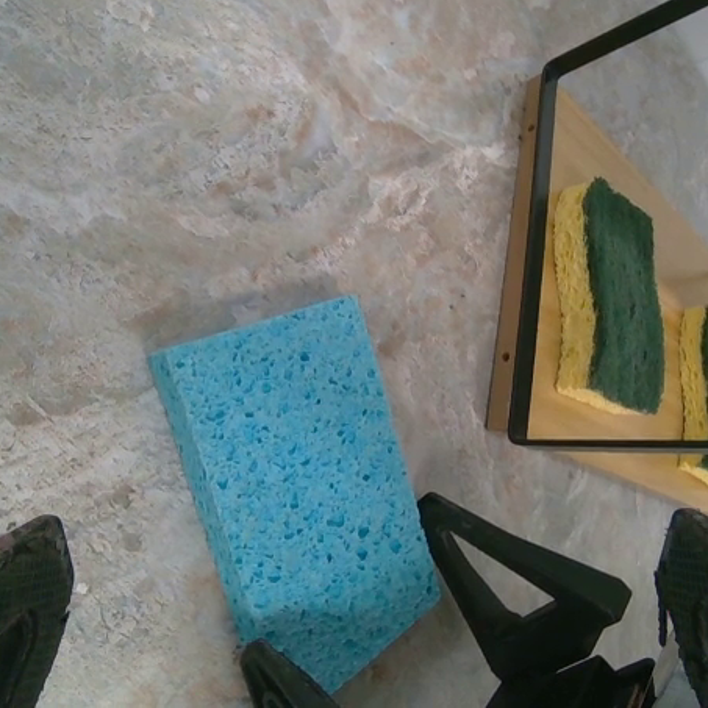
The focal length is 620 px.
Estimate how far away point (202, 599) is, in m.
0.183
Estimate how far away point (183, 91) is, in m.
0.197
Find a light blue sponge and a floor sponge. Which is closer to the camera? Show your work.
Light blue sponge: at (275, 407), depth ≈ 19.1 cm
Floor sponge: at (602, 235), depth ≈ 30.2 cm
Comparison: 19.1 < 30.2
Closer to the camera: light blue sponge
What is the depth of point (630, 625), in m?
0.350
